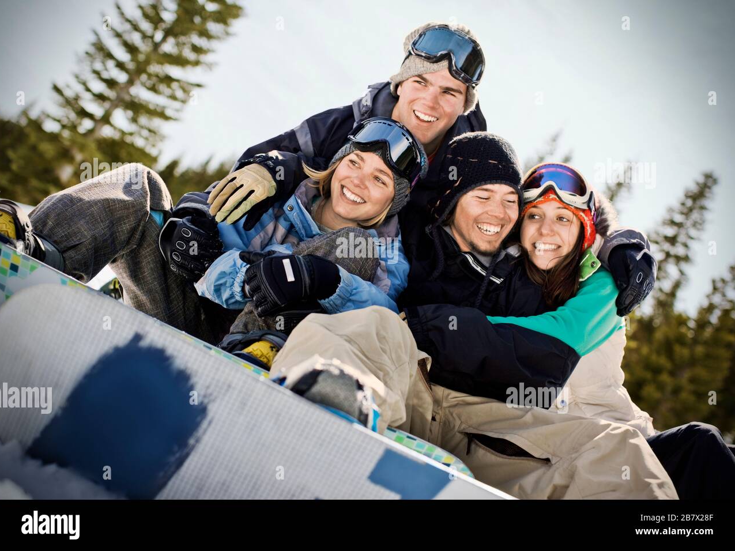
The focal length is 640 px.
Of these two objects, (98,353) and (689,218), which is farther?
(689,218)

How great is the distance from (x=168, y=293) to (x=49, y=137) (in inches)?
662

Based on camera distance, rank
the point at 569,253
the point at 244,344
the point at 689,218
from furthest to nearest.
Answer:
the point at 689,218, the point at 569,253, the point at 244,344

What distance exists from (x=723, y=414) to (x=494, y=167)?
21374 millimetres

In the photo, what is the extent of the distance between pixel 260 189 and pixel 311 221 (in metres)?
0.31

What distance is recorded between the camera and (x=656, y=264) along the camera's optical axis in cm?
337

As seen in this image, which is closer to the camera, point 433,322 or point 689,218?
point 433,322

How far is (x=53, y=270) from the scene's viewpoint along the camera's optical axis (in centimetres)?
193

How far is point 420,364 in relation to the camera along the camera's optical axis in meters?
2.71

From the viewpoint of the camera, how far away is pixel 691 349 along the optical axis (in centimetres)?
2076

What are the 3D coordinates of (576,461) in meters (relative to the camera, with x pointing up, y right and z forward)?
(-0.71, 0.80, 2.44)

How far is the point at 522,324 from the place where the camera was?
2905mm

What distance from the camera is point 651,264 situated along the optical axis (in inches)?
131

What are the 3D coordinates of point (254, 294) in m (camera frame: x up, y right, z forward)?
(-0.08, -0.48, 2.71)

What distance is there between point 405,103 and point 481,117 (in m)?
0.70

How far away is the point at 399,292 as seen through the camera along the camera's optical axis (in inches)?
130

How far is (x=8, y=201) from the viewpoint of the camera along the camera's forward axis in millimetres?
2663

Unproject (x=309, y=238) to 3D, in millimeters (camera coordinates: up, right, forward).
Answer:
(194, -303, 3322)

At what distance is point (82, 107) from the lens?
723 inches

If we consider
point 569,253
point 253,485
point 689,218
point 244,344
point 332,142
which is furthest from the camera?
point 689,218

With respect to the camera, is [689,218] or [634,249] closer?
[634,249]

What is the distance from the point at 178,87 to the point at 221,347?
1855 centimetres
